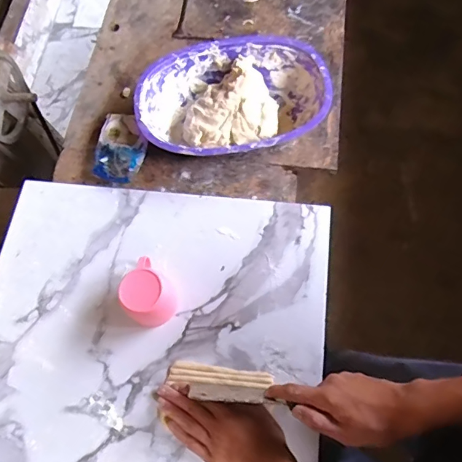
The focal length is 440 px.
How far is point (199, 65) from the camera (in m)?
0.686
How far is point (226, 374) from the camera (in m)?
0.573
